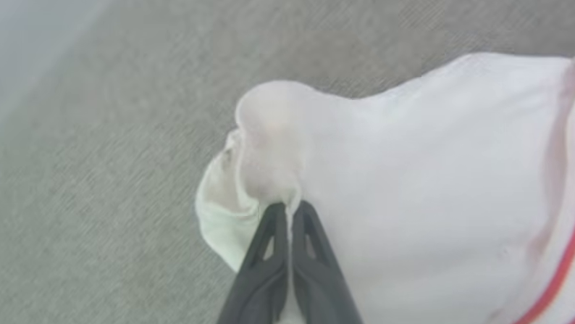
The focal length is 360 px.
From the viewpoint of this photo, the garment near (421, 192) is 140 millimetres away.
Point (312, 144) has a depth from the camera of 145 millimetres.
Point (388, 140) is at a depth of 151 millimetres.
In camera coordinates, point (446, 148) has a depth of 145 millimetres.
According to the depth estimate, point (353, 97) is 170 millimetres from the camera.
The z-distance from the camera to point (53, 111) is 224 millimetres.
